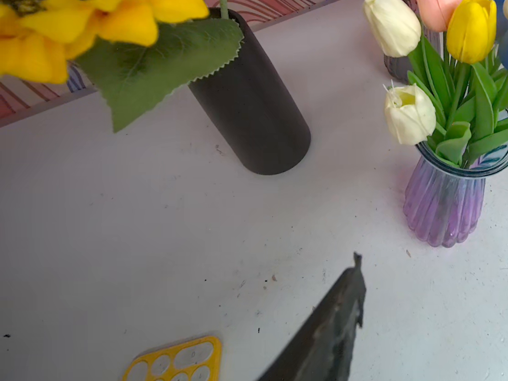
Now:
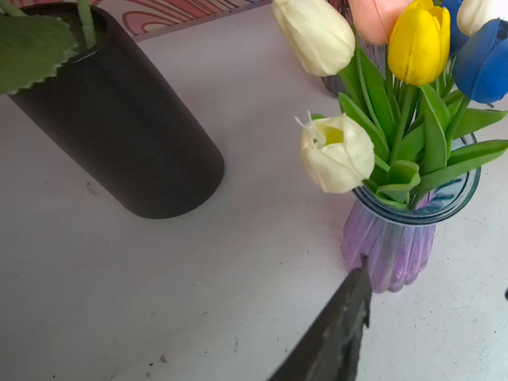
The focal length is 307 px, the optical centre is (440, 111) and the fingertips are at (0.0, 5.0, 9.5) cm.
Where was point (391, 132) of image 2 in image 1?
[448, 104]
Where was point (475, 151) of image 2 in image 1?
out of view
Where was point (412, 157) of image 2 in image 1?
[465, 121]
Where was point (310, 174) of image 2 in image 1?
[390, 128]
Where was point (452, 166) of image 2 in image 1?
[498, 133]
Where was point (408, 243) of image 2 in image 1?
[460, 204]
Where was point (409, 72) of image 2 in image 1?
[462, 53]
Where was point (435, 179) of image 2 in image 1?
[483, 145]
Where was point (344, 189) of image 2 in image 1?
[414, 140]
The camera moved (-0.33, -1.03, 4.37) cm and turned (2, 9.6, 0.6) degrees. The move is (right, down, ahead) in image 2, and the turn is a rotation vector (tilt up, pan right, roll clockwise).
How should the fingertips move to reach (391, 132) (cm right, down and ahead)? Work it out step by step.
Same point in image 1: (448, 104)
Lens distortion: small, but non-square pixels can throw off triangulation
Depth ≈ 21.5 cm
Right of the camera = (x - centre x) × depth / focal length = (391 - 440) × 21.5 / 307 = -3.4 cm
Down from the camera = (y - centre y) × depth / focal length = (132 - 111) × 21.5 / 307 = 1.5 cm
Offset = (right, down, depth) - fingertips = (-3.4, 1.5, 21.5) - (0.0, 5.0, 9.5) = (-3.4, -3.5, 12.0) cm
Between the fingers? no
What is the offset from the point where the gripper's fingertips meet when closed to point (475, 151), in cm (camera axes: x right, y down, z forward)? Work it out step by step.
Same point in image 1: out of view, so can't triangulate
Depth ≈ 21.2 cm
Right of the camera ≈ 2.4 cm
Down from the camera ≈ 2.6 cm
Offset = (right, down, depth) - fingertips = (2.4, 2.6, 21.2) - (0.0, 5.0, 9.5) = (2.4, -2.4, 11.7) cm
Between the fingers? no
